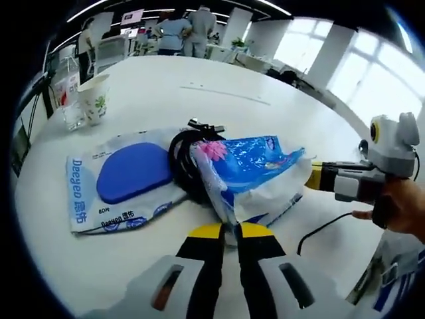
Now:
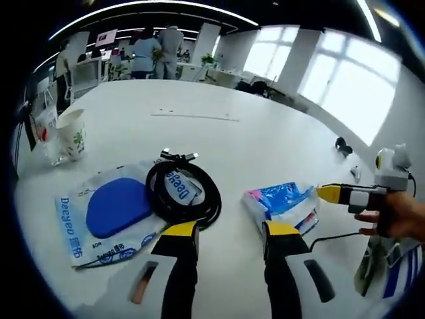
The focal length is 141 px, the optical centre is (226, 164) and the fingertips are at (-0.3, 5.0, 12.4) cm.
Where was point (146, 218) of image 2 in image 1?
[163, 186]
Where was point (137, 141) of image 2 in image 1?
[163, 110]
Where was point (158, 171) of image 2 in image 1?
[183, 140]
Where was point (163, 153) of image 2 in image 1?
[191, 121]
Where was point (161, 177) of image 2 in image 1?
[186, 145]
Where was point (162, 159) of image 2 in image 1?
[189, 127]
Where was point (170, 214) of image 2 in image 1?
[190, 184]
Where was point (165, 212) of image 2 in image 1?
[185, 181]
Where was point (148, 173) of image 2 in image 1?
[172, 140]
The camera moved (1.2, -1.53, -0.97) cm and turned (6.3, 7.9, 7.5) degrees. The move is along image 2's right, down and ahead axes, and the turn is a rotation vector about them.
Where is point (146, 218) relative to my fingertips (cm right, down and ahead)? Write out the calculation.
In image 1: (163, 186)
Lens distortion: too large to triangulate
Estimated depth ≈ 14.6 cm
Right of the camera ≈ -10.0 cm
Down from the camera ≈ 6.8 cm
Offset = (right, down, depth) − fingertips = (-10.0, 6.8, 14.6) − (-0.3, 5.0, 12.4) = (-9.7, 1.8, 2.2) cm
Would the fingertips close on that exact spot? no
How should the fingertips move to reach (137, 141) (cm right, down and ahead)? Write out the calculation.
In image 1: (163, 110)
Lens distortion: too large to triangulate
Estimated depth ≈ 24.8 cm
Right of the camera ≈ -18.4 cm
Down from the camera ≈ -4.6 cm
Offset = (right, down, depth) − fingertips = (-18.4, -4.6, 24.8) − (-0.3, 5.0, 12.4) = (-18.1, -9.6, 12.4) cm
Would the fingertips close on that exact spot? no
